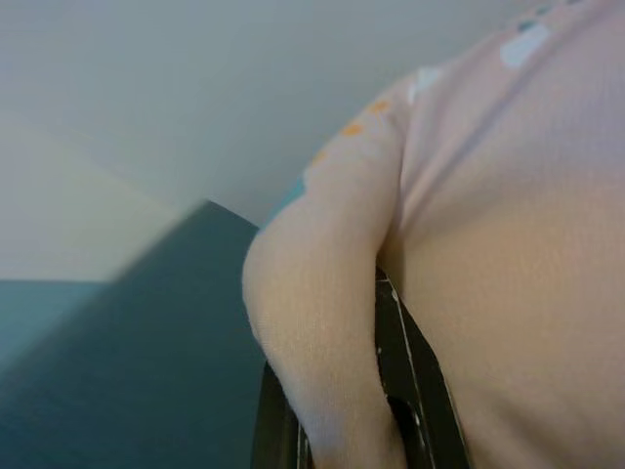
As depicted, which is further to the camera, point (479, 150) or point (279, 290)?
point (479, 150)

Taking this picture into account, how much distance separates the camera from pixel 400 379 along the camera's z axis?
0.067 metres

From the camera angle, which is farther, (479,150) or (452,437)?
(479,150)

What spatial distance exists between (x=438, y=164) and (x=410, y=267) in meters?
0.030

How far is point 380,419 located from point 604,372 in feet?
0.130

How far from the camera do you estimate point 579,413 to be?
67 millimetres

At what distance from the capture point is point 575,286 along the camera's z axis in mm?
75

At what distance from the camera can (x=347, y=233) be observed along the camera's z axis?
0.083 metres

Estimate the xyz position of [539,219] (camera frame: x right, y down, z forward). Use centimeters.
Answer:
(4.9, -0.3, 8.5)

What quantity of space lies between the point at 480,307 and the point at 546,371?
0.017 metres

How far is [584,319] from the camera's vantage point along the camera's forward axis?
0.235 ft

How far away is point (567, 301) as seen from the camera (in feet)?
0.244

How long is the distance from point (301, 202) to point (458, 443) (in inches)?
2.24

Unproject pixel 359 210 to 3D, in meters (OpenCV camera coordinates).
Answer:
(0.010, -0.005, 0.092)

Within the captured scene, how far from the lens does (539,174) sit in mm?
90

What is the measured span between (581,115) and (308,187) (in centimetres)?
6.5

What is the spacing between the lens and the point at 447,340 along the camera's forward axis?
0.265ft

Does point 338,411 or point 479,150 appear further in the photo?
point 479,150

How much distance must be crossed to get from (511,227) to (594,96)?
0.035 m

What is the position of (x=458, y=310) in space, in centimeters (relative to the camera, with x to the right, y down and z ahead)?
(3.1, 1.6, 8.5)

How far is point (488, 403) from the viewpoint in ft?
0.232
